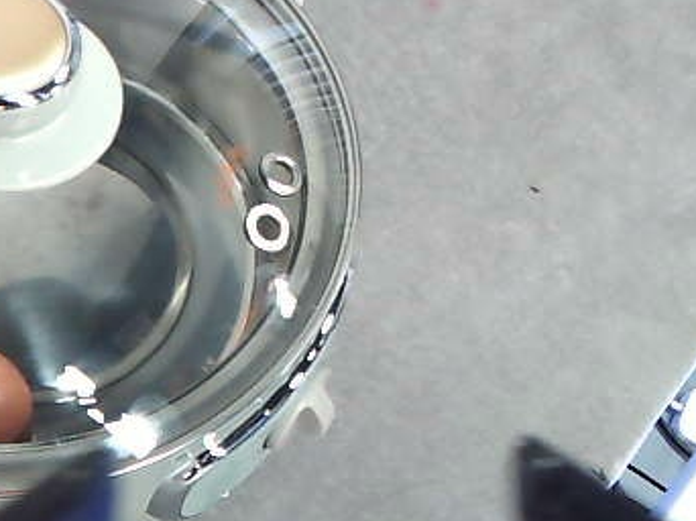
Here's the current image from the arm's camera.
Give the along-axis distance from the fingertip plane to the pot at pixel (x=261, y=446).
18.6 centimeters along the approach axis.
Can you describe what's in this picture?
A close view of a round, shiny pot with a clear lid and a pale knob on a grey surface, with dark gripper tips at the bottom edge.
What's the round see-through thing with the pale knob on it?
A clear lid
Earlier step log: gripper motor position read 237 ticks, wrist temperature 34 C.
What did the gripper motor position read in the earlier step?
The gripper motor position read 237 ticks.
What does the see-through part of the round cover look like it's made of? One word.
Glass
